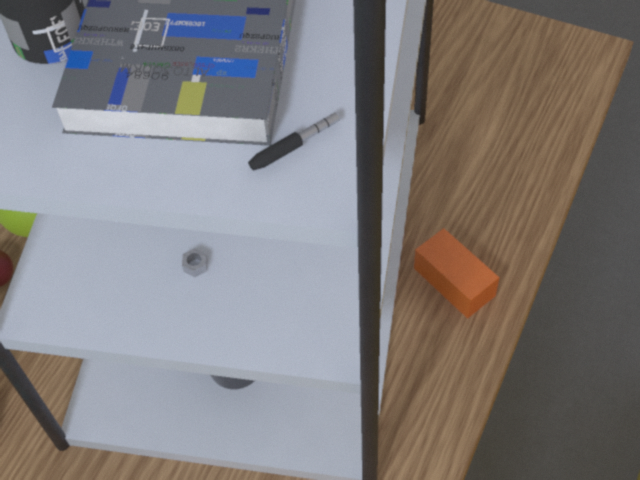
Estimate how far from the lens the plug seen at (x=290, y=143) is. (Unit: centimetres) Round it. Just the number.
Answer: 60
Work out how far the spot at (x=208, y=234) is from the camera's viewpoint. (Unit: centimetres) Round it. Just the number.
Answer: 83
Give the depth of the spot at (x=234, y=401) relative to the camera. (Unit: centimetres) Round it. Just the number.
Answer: 97
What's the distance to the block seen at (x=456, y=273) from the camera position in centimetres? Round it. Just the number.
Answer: 101
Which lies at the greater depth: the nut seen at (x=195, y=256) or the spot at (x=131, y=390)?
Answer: spot at (x=131, y=390)
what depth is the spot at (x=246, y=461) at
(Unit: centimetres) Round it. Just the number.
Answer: 93
